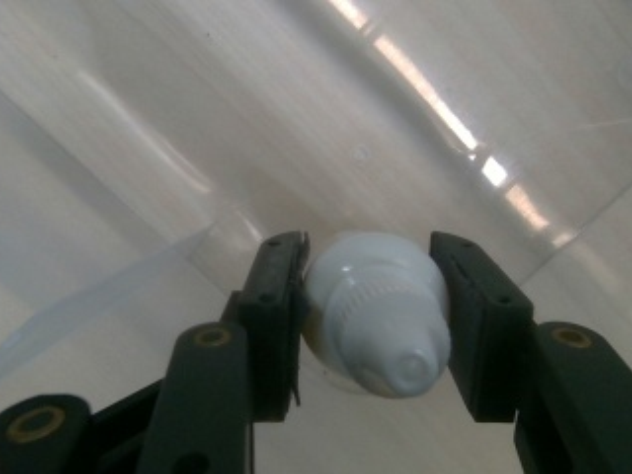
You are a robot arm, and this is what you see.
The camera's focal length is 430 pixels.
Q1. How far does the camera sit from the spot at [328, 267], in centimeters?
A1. 8.7 centimeters

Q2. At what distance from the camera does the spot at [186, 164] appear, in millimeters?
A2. 150 millimeters

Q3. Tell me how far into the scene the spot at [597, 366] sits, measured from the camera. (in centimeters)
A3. 6.1 centimeters

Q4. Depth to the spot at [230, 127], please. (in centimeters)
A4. 14.6 centimeters

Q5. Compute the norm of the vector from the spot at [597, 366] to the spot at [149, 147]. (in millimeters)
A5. 142 millimeters

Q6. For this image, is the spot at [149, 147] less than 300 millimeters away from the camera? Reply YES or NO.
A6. YES

